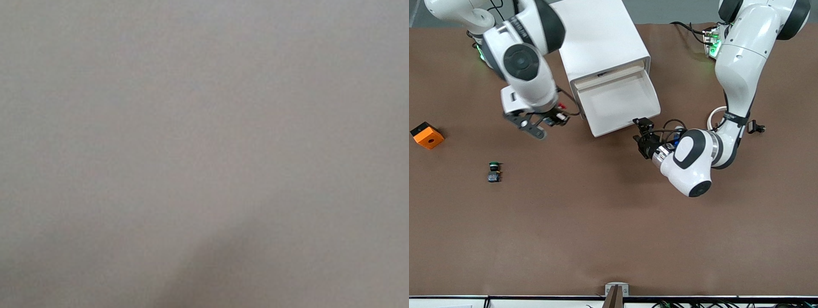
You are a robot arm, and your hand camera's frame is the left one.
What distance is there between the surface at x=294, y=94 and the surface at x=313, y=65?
Roughly 0.023 metres.
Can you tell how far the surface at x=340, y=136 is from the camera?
Roughly 0.412 metres.
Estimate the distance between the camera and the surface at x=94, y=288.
Roughly 0.432 metres.
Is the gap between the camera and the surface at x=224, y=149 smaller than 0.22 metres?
No.
